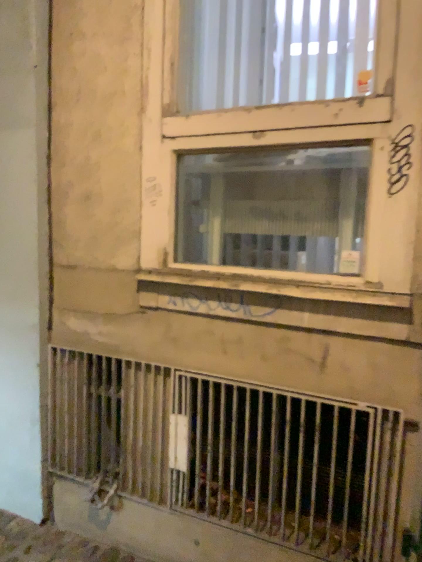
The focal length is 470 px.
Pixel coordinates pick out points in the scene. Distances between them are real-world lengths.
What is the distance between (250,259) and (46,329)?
103 cm

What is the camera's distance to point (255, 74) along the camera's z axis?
1930mm

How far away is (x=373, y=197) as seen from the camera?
1.50m

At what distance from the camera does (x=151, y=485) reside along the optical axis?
2004mm

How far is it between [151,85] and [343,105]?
2.46 feet

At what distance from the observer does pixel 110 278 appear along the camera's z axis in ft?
6.63

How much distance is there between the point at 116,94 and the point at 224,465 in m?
1.61

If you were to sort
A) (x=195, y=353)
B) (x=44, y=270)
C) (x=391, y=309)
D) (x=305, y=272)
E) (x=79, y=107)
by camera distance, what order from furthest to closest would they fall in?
(x=44, y=270)
(x=79, y=107)
(x=195, y=353)
(x=305, y=272)
(x=391, y=309)

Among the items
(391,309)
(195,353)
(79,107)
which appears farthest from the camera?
(79,107)

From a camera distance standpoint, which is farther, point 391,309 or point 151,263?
point 151,263

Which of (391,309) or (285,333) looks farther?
(285,333)

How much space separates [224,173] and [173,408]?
996mm

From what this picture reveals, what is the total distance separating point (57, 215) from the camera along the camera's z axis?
213 cm

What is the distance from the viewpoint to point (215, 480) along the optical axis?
1.97 metres

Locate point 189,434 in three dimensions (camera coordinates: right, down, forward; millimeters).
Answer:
(-85, 641, 1892)

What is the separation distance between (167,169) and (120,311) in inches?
24.8

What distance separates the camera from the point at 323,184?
1640mm

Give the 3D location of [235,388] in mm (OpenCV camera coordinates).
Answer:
(108, 491, 2037)

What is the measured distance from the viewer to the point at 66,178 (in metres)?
2.09

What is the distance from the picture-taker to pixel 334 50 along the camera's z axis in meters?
1.59

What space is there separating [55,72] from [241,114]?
0.94m

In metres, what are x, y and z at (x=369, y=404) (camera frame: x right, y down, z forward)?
(0.52, 0.42, 1.55)

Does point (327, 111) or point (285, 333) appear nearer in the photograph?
point (327, 111)
